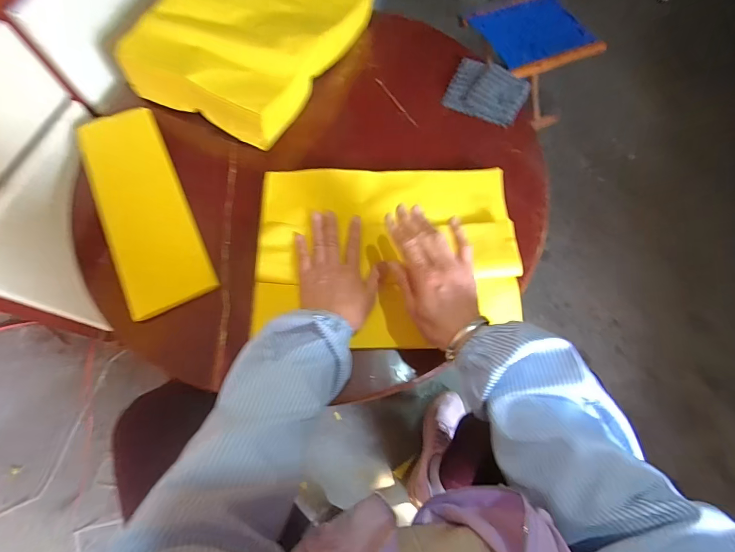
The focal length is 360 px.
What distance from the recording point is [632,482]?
279 mm

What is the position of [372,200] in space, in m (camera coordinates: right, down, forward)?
(0.008, -0.113, 0.536)

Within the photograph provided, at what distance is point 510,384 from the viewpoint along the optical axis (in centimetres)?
33.6

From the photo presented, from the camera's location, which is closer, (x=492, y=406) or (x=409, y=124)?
(x=492, y=406)

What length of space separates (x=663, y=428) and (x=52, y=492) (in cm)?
150.0

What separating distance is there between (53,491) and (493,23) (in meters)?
1.63

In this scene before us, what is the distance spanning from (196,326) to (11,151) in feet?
1.34

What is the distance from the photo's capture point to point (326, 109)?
627 millimetres

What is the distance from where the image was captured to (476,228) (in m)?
0.53

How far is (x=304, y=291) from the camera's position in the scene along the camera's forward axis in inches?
18.33

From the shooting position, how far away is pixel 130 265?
496 mm

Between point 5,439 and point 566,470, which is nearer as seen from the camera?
point 566,470

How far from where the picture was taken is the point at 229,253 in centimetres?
51.7

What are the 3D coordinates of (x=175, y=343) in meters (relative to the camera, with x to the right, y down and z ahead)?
(-0.249, 0.087, 0.463)

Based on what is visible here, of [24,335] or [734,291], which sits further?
[734,291]

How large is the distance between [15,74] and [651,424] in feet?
4.87

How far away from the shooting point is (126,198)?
21.10 inches

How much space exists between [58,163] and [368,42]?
583mm

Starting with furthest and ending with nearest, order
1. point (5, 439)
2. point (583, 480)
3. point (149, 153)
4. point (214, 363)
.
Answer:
point (5, 439) > point (149, 153) > point (214, 363) > point (583, 480)

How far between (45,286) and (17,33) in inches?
15.41

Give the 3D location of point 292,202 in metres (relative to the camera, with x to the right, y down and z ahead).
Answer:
(-0.110, -0.108, 0.529)

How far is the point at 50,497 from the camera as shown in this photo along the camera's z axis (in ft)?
2.71

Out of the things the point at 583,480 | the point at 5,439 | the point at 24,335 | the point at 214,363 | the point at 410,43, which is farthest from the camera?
the point at 24,335
